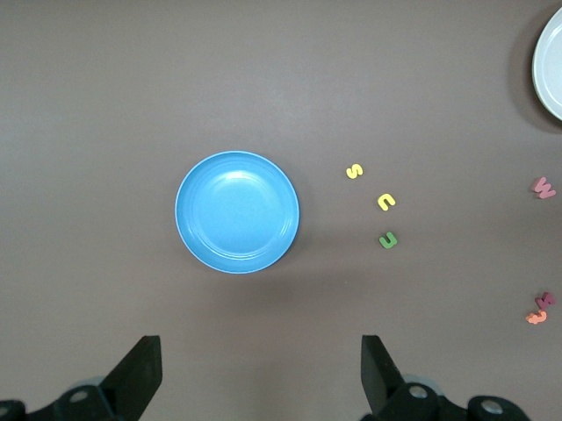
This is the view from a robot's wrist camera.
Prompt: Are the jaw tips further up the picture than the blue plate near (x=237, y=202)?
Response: nope

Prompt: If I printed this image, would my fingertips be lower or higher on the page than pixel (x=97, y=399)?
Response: higher

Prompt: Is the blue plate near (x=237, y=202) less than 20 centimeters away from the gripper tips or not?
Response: nope

